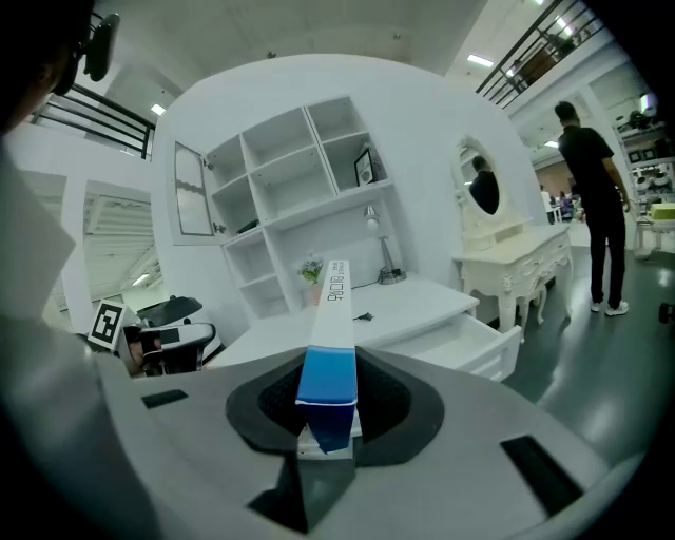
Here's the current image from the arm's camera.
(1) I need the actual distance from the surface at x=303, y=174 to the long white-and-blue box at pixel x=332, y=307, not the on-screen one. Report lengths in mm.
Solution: 1070mm
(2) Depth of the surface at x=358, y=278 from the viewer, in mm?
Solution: 1010mm
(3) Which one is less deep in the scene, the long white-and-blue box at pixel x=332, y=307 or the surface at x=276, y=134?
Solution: the long white-and-blue box at pixel x=332, y=307
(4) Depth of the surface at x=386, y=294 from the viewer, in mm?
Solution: 715mm
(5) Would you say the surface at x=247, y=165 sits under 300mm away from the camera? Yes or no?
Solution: no
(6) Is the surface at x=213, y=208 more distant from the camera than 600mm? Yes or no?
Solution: yes
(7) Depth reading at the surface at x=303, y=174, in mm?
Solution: 944mm
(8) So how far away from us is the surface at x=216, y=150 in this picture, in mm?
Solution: 733mm
